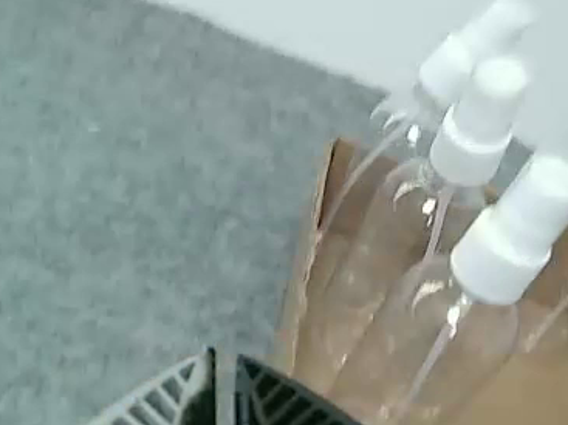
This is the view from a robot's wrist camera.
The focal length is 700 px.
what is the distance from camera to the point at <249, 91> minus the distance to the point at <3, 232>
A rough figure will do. approximately 9 centimetres
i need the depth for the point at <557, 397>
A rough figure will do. approximately 30 centimetres
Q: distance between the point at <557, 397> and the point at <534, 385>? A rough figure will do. approximately 1 centimetre
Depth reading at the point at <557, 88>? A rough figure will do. approximately 48 centimetres
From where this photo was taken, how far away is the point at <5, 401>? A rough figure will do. approximately 23 centimetres
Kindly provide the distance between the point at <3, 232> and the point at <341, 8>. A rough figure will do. approximately 28 centimetres
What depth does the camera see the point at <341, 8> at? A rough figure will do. approximately 46 centimetres
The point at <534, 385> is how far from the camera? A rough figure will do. approximately 30 centimetres
